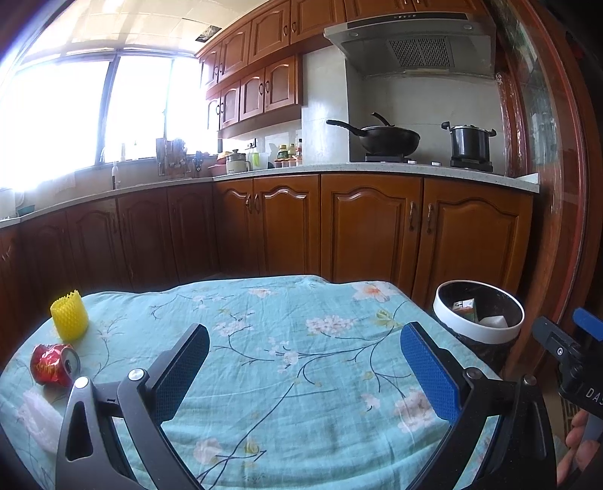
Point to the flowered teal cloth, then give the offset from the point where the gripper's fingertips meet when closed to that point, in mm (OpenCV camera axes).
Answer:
[286,362], offset (-25, 101, 154)

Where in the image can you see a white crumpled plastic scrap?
(38, 418)

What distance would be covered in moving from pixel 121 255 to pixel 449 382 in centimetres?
151.2

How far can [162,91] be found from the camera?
1441 mm

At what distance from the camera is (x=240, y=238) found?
143.1 centimetres

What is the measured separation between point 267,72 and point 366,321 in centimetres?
174.2

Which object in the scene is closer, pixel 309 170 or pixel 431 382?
pixel 431 382

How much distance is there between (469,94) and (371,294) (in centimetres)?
137.9

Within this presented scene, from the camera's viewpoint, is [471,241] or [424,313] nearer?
[424,313]

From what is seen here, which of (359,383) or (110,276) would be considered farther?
(110,276)

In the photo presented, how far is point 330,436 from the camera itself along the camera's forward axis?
0.175 metres

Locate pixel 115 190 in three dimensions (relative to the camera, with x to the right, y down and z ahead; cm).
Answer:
(-108.5, -39.2, 95.9)

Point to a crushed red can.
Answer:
(54, 365)

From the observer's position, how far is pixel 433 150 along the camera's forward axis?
1.108 metres

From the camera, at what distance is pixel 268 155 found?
156.7 centimetres

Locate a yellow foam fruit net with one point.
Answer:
[69, 316]

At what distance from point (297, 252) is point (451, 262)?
2.405ft

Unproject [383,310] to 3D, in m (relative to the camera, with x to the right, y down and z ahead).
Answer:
(0.140, 0.092, 0.394)

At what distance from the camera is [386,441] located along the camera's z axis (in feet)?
0.521

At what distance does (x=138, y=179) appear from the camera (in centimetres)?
136.2

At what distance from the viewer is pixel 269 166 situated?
1594mm
